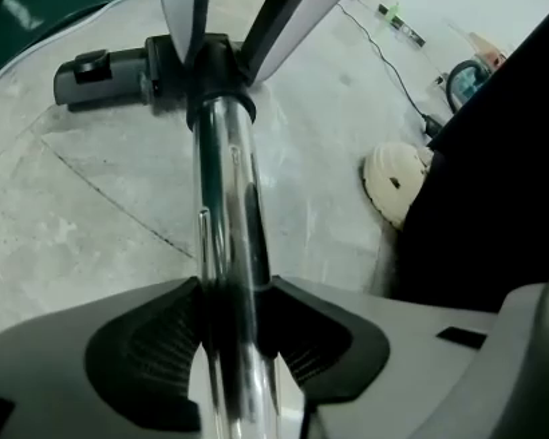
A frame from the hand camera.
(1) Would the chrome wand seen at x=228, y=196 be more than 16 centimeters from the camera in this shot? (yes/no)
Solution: no
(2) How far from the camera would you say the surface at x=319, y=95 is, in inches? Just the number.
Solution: 11.4
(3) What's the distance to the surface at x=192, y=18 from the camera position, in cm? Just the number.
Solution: 6.0
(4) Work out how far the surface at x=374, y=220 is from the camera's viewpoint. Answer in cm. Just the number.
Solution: 25.8
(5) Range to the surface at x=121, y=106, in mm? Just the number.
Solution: 146
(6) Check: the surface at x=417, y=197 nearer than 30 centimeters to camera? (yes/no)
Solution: yes
